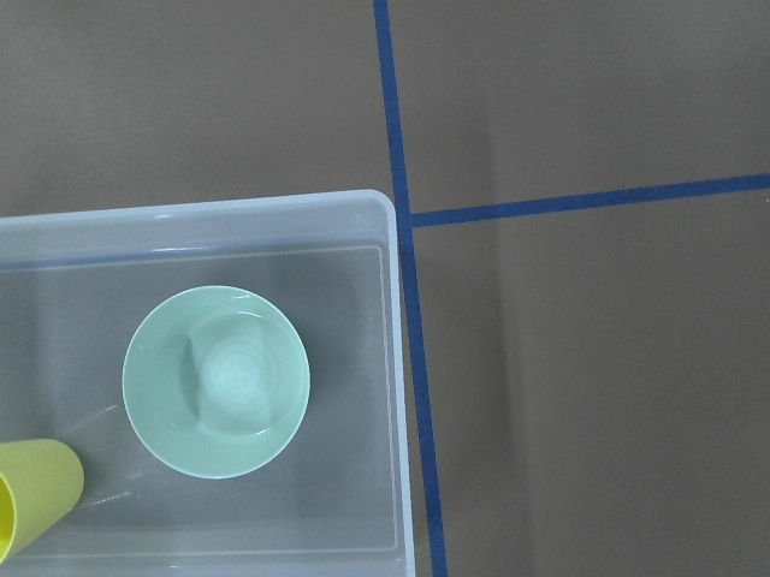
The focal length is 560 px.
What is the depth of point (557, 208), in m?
0.379
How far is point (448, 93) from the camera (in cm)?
38.8
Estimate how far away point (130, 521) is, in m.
0.391
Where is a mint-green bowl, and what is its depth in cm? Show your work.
Position in the image: (218, 372)
Edges: (215, 286), (215, 477)
Size in pixels = 477 - 286 = 191 px
Real size ≈ 12.1 cm
Distance = focal length × real size / size in pixels = 560 × 12.1 / 191 = 35.5 cm
